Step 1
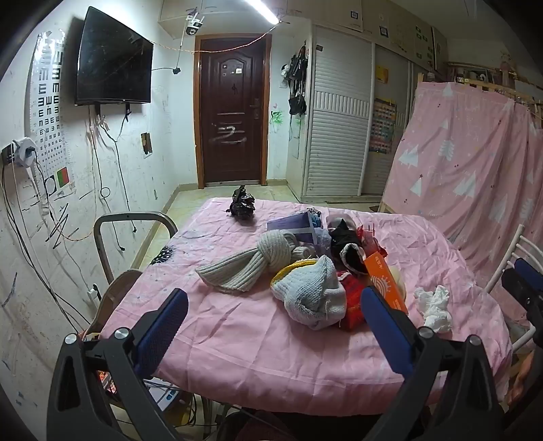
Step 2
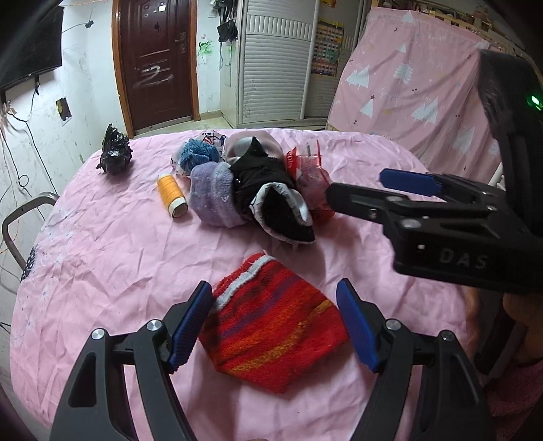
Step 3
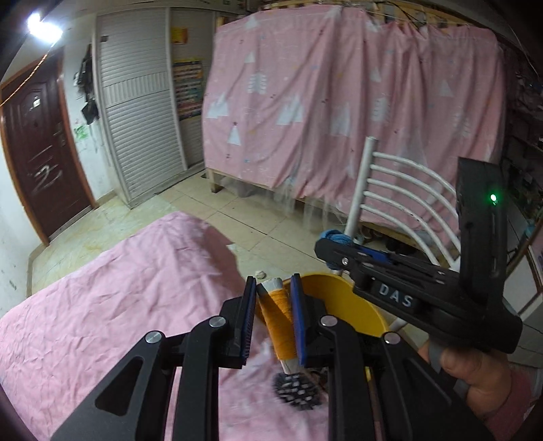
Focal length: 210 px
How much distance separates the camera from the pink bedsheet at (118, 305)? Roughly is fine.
Approx. 19 centimeters.
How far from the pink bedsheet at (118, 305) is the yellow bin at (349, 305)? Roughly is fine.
Approx. 39 centimeters.
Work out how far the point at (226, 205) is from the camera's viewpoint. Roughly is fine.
Approx. 171 centimeters.
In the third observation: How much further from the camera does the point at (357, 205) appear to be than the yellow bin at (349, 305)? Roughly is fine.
Approx. 14 centimeters.
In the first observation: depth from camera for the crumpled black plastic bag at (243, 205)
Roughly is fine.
Approx. 38 centimeters.
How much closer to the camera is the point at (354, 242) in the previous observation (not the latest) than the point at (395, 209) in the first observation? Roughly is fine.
147 centimeters.
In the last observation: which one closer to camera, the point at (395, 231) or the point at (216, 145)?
The point at (395, 231).
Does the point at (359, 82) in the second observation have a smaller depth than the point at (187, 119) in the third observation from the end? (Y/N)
Y.
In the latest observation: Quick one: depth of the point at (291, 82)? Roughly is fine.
Approx. 103 centimeters.
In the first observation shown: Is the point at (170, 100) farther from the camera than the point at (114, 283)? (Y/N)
Y.
